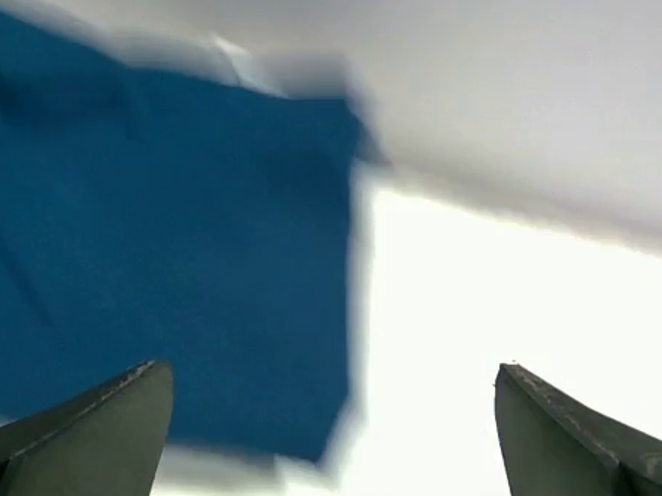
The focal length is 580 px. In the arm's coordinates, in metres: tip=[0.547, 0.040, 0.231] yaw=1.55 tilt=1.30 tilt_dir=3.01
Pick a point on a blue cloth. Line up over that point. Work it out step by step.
Blue cloth: pixel (192, 253)
Going straight down, the gripper lands at: (209, 470)
Offset right in the picture ≈ -0.028 m
Offset up in the picture ≈ 0.100 m
Picture right, in the arm's axes = (cos(yaw), sin(yaw)) = (cos(1.55), sin(1.55)) = (0.021, 1.000)
Picture up, in the arm's axes = (-sin(yaw), cos(yaw)) = (-1.000, 0.021)
Move = offset right * picture right + offset up * picture up = -0.028 * (0.021, 1.000) + 0.100 * (-1.000, 0.021) = (-0.101, -0.026) m
Target = tip + move = (0.547, 0.040) + (-0.101, -0.026) = (0.446, 0.014) m
Length of the move = sqrt((-0.101)^2 + (-0.026)^2) = 0.104 m
Lined up before moving (within 0.02 m)? 0.104 >= 0.02, so no
